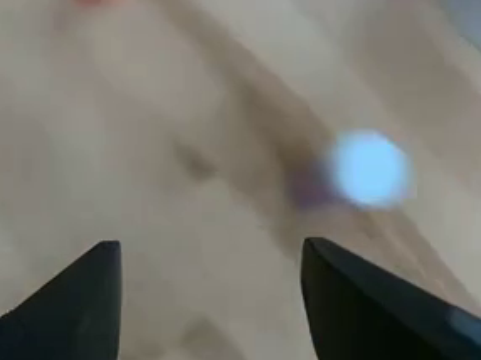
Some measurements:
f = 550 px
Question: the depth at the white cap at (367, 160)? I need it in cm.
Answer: 19.4

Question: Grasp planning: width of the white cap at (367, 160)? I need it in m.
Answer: 0.029

